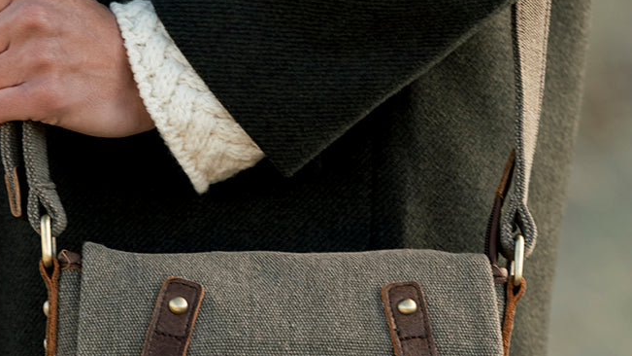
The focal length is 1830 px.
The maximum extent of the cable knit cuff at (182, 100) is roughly 105mm.
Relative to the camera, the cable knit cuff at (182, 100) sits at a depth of 937mm.
